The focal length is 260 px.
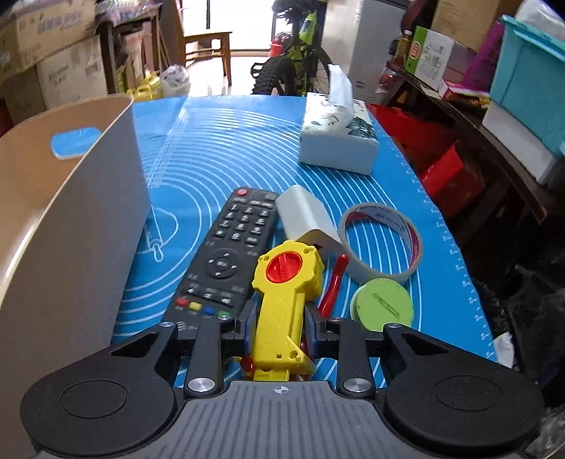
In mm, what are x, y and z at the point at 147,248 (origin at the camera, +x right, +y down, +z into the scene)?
(-122, -1, 218)

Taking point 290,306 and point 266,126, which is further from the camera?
point 266,126

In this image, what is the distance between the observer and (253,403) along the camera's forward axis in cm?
5.2

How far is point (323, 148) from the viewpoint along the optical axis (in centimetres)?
28.7

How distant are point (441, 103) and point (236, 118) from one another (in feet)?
2.215

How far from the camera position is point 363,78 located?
1.123m

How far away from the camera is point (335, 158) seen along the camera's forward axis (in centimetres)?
29.5

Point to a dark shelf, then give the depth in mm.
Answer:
(469, 117), 559 mm

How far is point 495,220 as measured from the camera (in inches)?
22.44

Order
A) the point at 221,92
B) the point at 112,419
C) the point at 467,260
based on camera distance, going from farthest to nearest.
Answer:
1. the point at 221,92
2. the point at 467,260
3. the point at 112,419

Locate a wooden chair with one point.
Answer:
(208, 46)

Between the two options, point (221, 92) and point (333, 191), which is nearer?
point (333, 191)

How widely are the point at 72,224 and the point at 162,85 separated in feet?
5.610

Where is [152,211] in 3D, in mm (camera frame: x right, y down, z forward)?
(-132, -38, 246)

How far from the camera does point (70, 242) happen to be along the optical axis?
104 millimetres

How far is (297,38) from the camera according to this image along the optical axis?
69.5 cm

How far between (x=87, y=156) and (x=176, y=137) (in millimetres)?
255

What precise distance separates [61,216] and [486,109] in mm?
961

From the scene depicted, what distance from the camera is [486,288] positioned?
43.5cm
